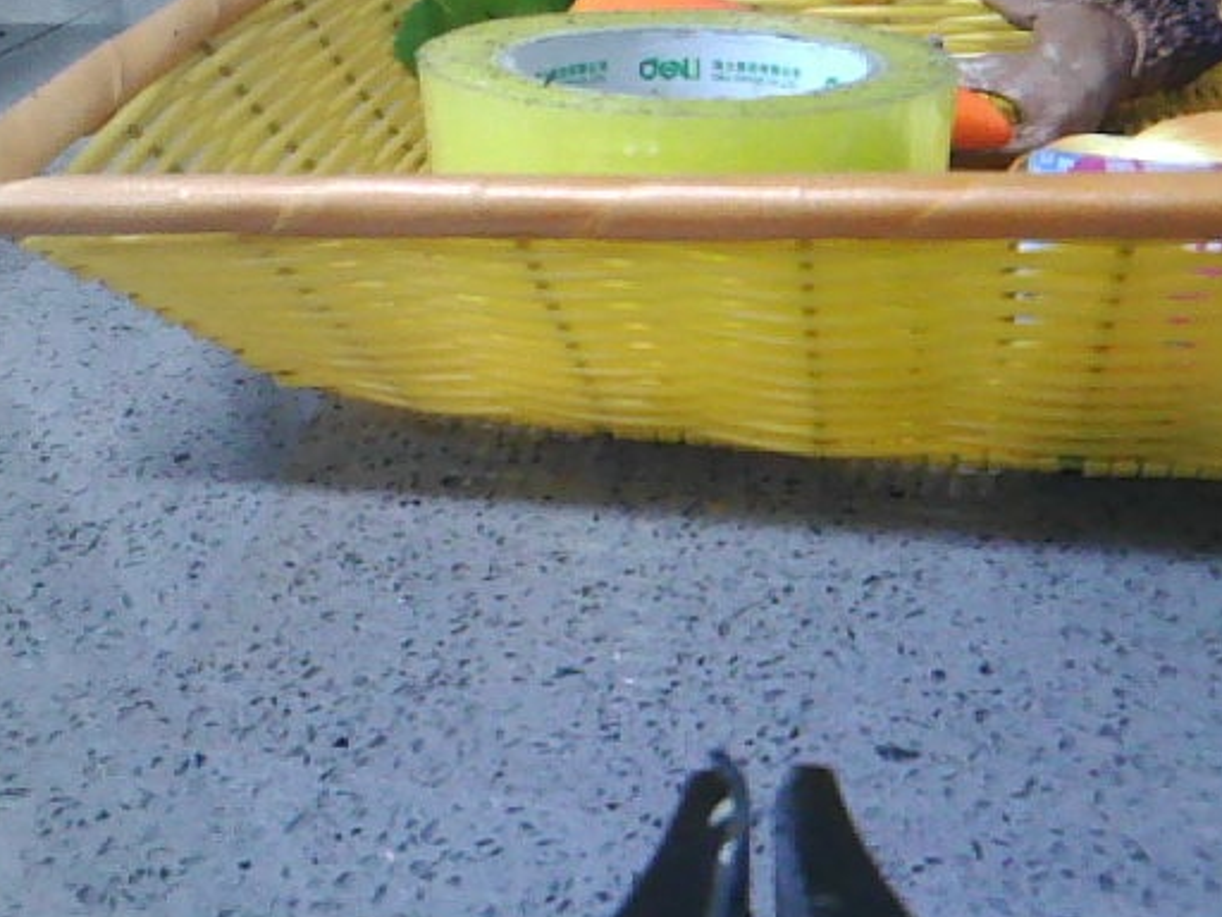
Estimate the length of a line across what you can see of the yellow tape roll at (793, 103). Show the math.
True size ≈ 10.3 cm
Edge pixels: (423, 93), (953, 93)
Size in the image = 953 - 423 = 530 px
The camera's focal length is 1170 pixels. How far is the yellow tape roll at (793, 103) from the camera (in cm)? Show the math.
Distance = focal length * true size / size in the image = 1170 * 10.3 / 530 = 22.7 cm
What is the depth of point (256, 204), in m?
0.18
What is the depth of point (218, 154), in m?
0.27
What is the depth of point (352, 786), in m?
0.17
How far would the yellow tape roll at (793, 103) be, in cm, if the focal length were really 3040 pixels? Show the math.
Distance = focal length * true size / size in the image = 3040 * 10.3 / 530 = 59.1 cm
